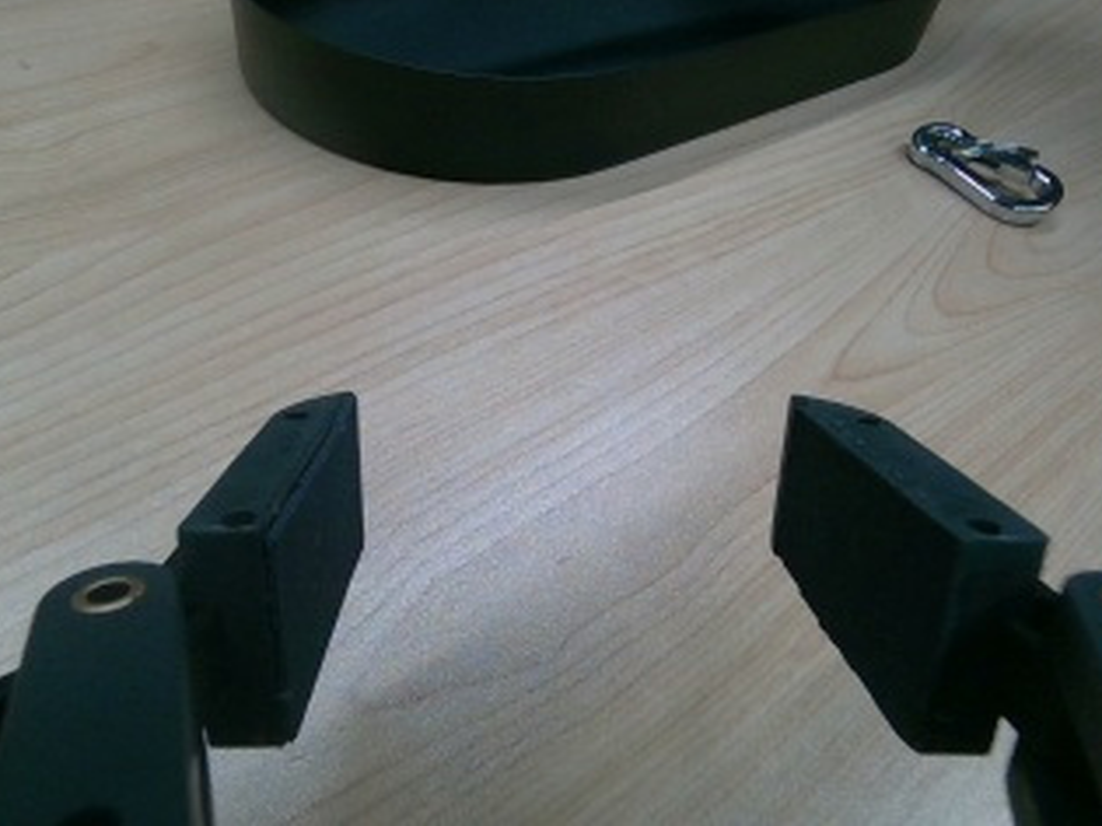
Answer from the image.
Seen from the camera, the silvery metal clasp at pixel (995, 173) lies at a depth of 23.3 centimetres.
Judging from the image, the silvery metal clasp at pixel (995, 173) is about 4.3 centimetres long.
